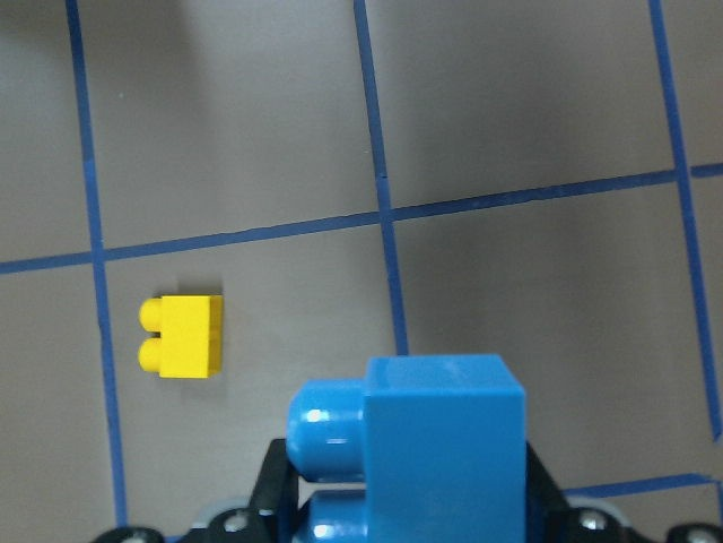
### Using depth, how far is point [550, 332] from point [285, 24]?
33.2cm.

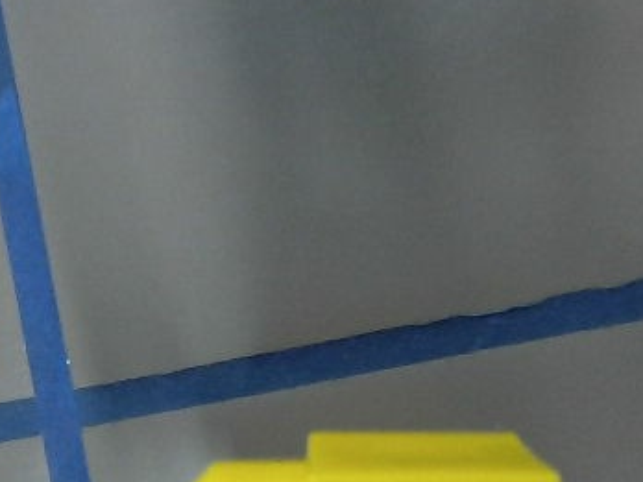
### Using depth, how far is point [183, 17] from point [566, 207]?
10.8cm.

